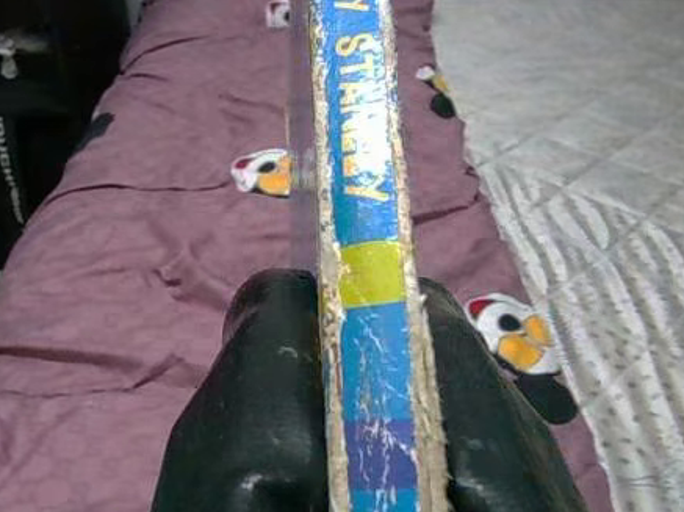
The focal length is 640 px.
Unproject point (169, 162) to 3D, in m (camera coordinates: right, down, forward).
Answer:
(-0.208, -0.113, 0.756)

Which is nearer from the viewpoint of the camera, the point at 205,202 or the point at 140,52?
the point at 205,202

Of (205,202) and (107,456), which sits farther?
(205,202)

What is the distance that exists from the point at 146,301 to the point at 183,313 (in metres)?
0.043

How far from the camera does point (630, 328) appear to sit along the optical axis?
588mm

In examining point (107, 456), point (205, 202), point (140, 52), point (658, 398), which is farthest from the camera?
point (140, 52)

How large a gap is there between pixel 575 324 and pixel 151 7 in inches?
36.98

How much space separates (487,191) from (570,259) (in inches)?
5.39

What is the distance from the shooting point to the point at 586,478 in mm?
443

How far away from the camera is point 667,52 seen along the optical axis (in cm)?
111.2

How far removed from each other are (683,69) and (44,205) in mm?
978

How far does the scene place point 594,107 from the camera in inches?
36.87

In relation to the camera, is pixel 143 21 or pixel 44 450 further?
pixel 143 21

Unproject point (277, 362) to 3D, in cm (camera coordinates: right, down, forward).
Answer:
(-0.7, 1.1, 6.8)

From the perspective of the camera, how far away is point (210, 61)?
949mm

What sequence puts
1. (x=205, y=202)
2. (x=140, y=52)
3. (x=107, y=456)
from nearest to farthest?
(x=107, y=456) < (x=205, y=202) < (x=140, y=52)

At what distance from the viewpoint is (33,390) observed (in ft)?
1.587

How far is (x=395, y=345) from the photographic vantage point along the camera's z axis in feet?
0.203

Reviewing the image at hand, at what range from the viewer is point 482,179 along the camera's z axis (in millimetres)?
779

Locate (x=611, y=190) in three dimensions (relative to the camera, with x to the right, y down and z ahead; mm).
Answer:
(314, -77, 766)

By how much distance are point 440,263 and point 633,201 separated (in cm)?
28.7

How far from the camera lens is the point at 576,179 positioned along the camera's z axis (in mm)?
783

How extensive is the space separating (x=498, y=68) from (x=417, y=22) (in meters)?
0.161
